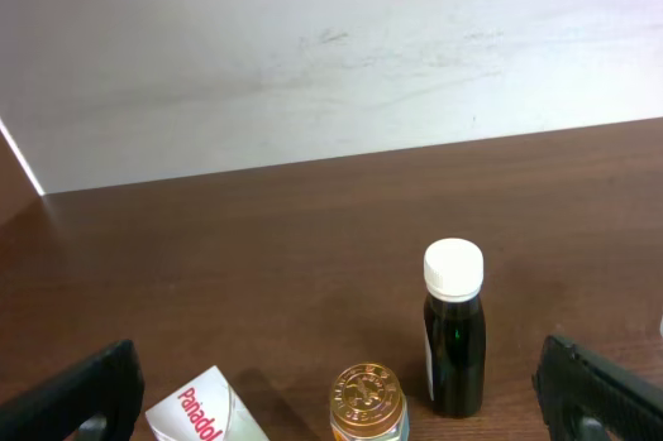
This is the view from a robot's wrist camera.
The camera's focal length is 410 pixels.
### Swiping the white cap at pixel <453, 268> away from the gripper: left or right, from the camera's view?
right

### Would shoving the white Panadol box at pixel <201, 410> rightward bring it closer to the middle of the picture?
yes

